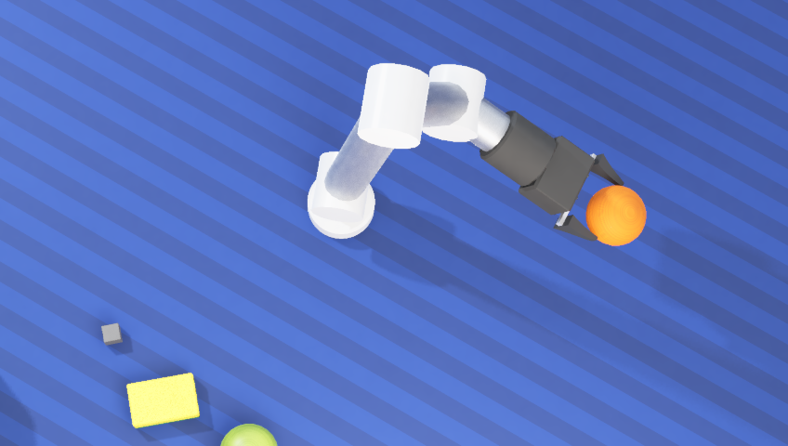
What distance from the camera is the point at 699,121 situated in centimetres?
255.6

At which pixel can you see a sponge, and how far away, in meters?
(163, 400), 2.401 meters

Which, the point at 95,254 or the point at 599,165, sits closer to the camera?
the point at 599,165

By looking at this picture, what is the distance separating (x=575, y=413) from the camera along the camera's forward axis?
244.5 cm

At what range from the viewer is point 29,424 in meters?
2.413

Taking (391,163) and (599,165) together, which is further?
(391,163)

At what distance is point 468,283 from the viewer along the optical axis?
97.81 inches

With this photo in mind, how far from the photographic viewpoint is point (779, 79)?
8.454 feet

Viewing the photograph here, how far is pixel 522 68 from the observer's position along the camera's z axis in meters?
2.566

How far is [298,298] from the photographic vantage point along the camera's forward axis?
2.470 metres

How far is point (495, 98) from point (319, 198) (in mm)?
339

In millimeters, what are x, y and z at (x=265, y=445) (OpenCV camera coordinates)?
(-171, 296, 2351)

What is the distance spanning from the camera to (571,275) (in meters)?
2.493

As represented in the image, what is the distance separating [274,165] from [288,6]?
24.3 cm

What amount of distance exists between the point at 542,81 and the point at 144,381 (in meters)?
0.713

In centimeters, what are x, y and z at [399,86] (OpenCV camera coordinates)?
(0.6, -15.4, 200.0)

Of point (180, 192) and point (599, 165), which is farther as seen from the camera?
point (180, 192)

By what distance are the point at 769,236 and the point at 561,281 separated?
307mm
